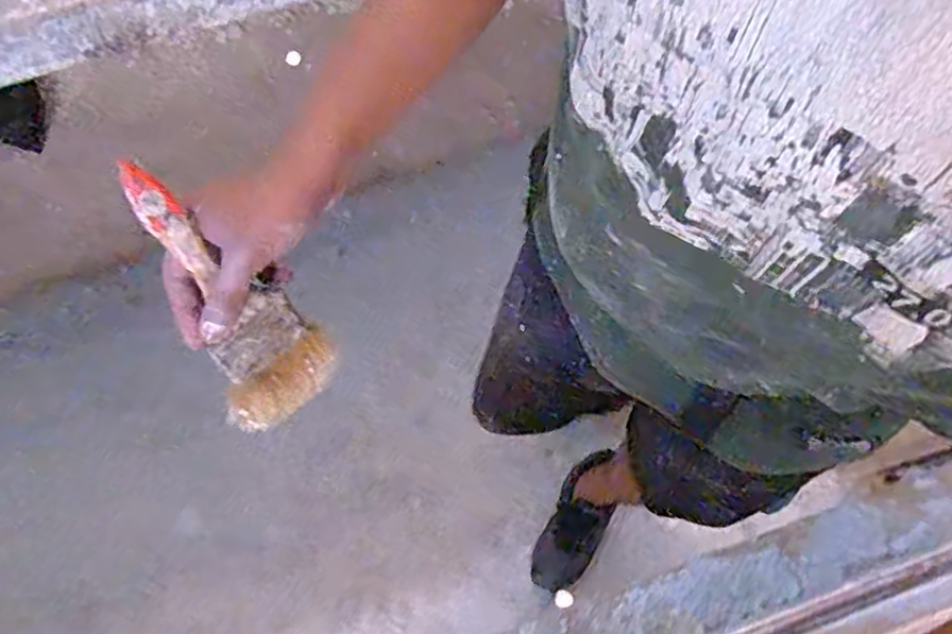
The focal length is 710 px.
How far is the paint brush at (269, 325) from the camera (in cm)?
45.9
